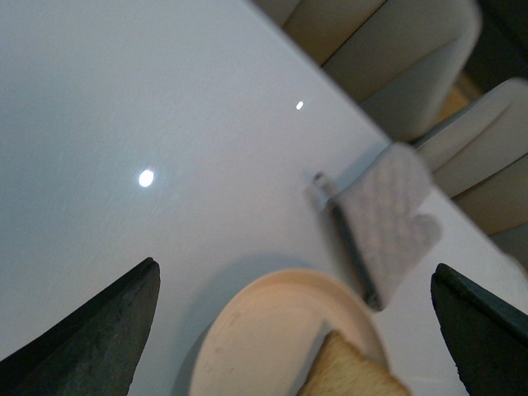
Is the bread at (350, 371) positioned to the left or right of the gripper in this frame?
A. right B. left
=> A
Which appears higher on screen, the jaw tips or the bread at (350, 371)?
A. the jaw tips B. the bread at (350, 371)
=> A
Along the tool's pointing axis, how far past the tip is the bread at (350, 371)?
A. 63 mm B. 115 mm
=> B
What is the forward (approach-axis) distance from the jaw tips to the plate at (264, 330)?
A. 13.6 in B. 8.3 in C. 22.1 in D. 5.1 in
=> D
